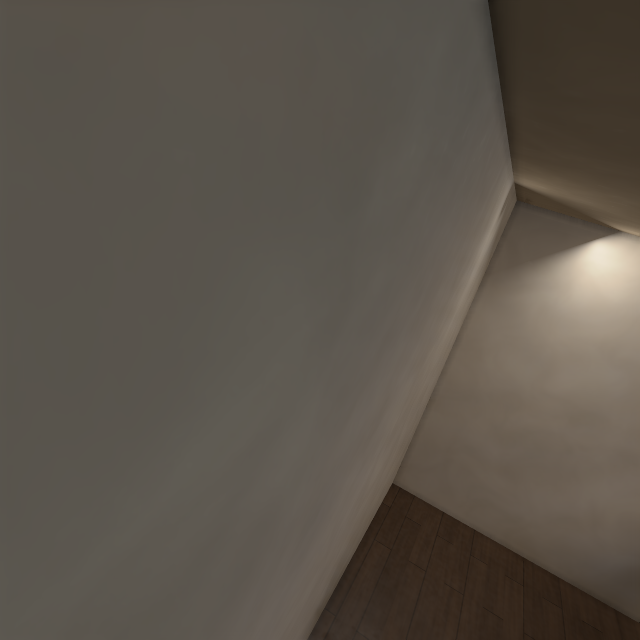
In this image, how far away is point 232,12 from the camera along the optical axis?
207 mm

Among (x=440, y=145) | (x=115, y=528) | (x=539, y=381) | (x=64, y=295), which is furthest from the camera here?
(x=539, y=381)

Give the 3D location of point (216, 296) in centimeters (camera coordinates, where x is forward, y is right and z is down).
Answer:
(29.1, -7.0, -1.6)

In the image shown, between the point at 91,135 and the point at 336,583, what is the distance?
3072mm

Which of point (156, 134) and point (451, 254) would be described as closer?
point (156, 134)

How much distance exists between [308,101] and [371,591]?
3.219 meters

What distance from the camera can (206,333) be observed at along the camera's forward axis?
29.8 centimetres

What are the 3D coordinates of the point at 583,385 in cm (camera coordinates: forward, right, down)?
(321.1, 196.1, 48.7)

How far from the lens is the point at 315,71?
287 mm

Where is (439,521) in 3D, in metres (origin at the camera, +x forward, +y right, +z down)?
(3.699, 1.025, 1.728)

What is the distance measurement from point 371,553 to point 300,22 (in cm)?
346.5

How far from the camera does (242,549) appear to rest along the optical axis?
586 millimetres

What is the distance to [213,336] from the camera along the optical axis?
308 millimetres

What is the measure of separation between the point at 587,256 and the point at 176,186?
3.489 meters

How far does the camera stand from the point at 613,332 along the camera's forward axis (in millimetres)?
3077

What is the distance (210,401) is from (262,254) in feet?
0.405

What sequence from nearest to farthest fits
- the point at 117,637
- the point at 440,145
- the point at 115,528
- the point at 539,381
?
the point at 115,528
the point at 117,637
the point at 440,145
the point at 539,381

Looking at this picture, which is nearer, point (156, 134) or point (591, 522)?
point (156, 134)

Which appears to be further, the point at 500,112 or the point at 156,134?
the point at 500,112

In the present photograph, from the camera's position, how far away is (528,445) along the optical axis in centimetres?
344.3

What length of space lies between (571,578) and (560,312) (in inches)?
85.16

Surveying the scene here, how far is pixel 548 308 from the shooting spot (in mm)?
3227

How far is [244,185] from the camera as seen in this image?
26.9 centimetres
